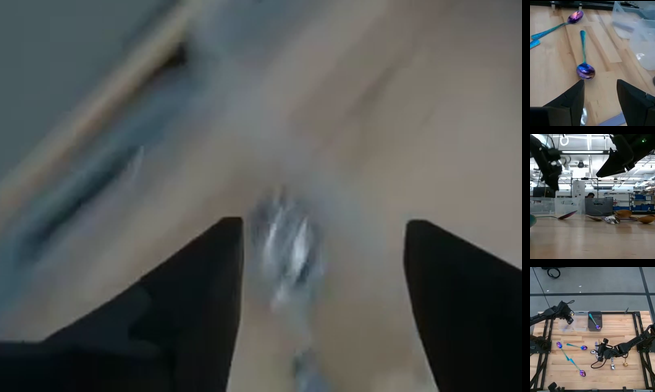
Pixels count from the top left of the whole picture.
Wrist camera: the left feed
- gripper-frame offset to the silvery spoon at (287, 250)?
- left by 10 mm; down by 63 mm; forward by 108 mm
